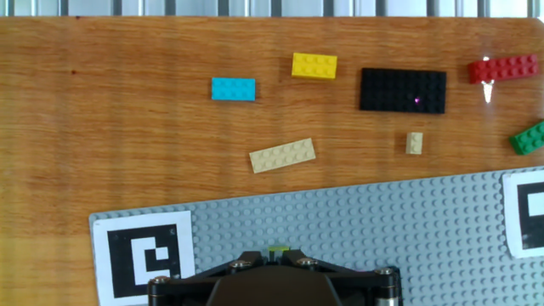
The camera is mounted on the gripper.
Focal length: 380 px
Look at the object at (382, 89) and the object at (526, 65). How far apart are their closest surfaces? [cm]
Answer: 1.6
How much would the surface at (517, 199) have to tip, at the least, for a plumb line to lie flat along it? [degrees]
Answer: 87
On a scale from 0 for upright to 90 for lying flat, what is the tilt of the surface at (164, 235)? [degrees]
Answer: 89
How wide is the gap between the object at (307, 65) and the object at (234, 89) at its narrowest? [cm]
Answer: 2.7
